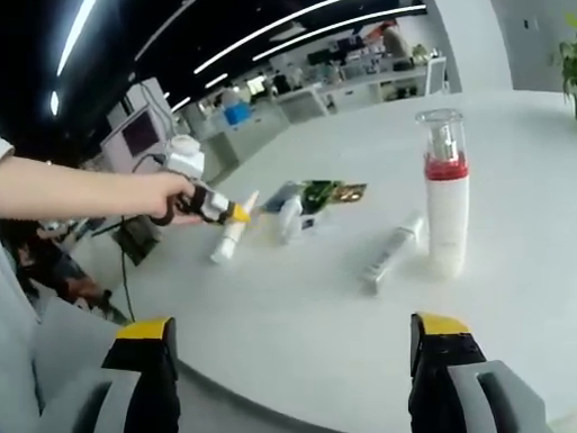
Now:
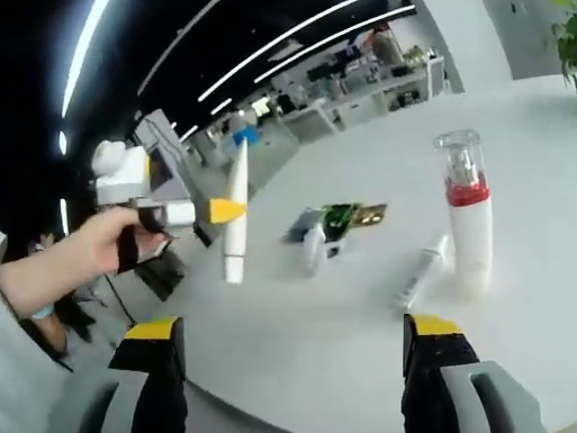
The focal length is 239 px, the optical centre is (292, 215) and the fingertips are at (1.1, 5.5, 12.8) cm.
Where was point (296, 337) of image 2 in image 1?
[267, 305]
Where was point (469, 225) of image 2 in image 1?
[445, 202]
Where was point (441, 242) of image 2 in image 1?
[416, 223]
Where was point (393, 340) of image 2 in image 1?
[362, 314]
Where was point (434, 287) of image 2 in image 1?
[406, 265]
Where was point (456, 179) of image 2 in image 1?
[435, 154]
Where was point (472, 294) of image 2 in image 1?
[443, 273]
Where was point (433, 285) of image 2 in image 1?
[405, 262]
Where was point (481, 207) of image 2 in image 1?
[459, 185]
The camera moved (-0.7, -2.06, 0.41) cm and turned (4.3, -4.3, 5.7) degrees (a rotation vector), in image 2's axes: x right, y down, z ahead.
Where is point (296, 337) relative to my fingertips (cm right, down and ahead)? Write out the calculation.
In image 1: (267, 305)
Lens distortion: too large to triangulate
Depth by eye ≈ 28.2 cm
Right of the camera ≈ 0.5 cm
Down from the camera ≈ 16.0 cm
From the fingertips = (right, down, depth) − fingertips = (0.5, 16.0, 28.2) − (1.1, 5.5, 12.8) = (-0.6, 10.5, 15.4) cm
Would the fingertips close on that exact spot? no
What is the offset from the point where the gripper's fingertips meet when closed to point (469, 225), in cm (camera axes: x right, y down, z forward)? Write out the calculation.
In image 1: (445, 202)
Lens distortion: too large to triangulate
Depth by eye ≈ 15.5 cm
Right of the camera ≈ 14.5 cm
Down from the camera ≈ 0.8 cm
From the fingertips = (right, down, depth) − fingertips = (14.5, 0.8, 15.5) − (1.1, 5.5, 12.8) = (13.4, -4.7, 2.7) cm
Would the fingertips close on that exact spot? no
